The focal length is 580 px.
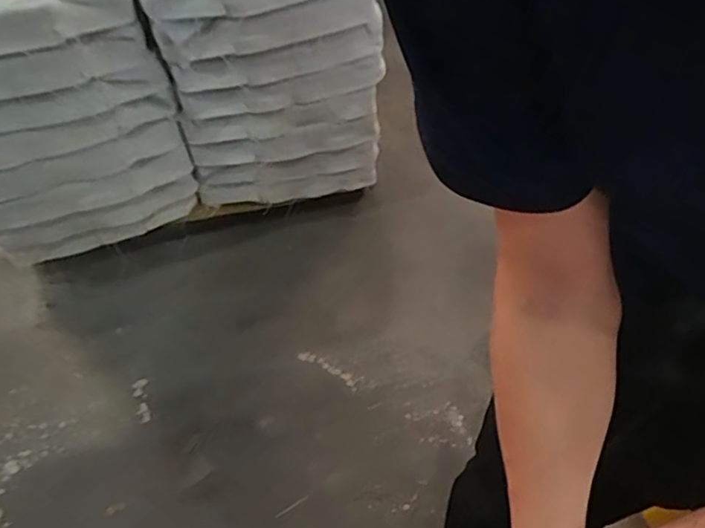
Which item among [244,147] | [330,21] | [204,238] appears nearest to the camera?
[330,21]

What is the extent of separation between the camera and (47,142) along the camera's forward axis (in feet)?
4.974

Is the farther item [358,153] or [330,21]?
[358,153]

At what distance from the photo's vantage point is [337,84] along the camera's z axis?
4.741 feet

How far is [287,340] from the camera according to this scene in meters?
1.567

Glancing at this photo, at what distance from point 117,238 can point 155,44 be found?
2.030ft

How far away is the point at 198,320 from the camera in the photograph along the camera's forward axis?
64.21 inches

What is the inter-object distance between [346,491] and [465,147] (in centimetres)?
115.7

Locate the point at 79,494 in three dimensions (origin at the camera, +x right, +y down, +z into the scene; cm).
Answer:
(-60.8, 52.0, 135.4)

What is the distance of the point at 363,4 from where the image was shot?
1347 mm

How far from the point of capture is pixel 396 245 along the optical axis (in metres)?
1.698

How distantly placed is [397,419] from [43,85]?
112.5 cm

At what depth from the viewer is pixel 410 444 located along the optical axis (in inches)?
53.15

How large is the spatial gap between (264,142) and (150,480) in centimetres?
85.6

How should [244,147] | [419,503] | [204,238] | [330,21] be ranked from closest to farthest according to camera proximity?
1. [419,503]
2. [330,21]
3. [244,147]
4. [204,238]

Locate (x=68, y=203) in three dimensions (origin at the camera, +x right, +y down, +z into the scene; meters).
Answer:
(-0.754, -0.160, 1.638)

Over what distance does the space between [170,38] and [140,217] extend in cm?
54.8

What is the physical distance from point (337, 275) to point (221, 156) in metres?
0.451

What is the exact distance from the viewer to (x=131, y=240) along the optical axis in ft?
5.741

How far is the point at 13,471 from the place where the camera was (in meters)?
1.425

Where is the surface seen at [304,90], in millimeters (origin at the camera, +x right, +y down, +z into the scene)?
(-113, -427, 1460)

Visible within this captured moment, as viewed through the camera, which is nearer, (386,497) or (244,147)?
(386,497)

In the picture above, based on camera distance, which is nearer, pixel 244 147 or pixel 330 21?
pixel 330 21
